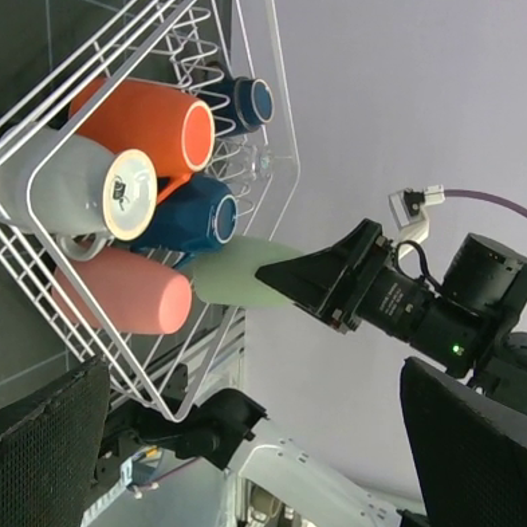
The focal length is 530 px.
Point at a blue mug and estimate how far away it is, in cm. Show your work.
Location: (193, 221)
Endpoints: (165, 201), (209, 251)
Apparent size = √((209 - 165)² + (251 - 201)²) = 67 px
Real size ≈ 6.1 cm
Depth = focal length × real size / apparent size = 530 × 6.1 / 67 = 48.3 cm
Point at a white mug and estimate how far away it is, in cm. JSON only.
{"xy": [90, 192], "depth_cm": 35.6}
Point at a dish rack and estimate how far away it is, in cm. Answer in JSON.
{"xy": [191, 31], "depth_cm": 63.1}
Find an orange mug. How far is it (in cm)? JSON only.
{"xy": [152, 118], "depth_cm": 41.7}
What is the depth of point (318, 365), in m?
0.902
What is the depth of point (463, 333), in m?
0.468
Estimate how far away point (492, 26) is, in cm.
66.1
